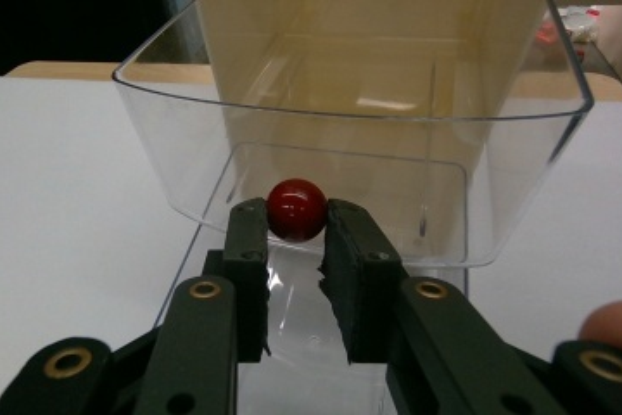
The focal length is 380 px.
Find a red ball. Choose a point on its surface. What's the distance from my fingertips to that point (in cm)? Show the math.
Where the fingertips would meet: pixel (295, 229), depth ≈ 11.2 cm
Red ball: pixel (296, 208), depth ≈ 10.4 cm
Forward = object depth − fingertip depth = 10.4 − 11.2 = -0.8 cm
Right of the fingertips ≈ 0.0 cm
Down from the fingertips ≈ -0.6 cm
Distance = √(forward² + right² + down²) = √((-0.8)² + 0.0² + (-0.6)²) = 1.0 cm
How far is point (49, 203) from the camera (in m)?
0.326
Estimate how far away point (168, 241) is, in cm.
28.0
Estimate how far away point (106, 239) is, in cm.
28.9
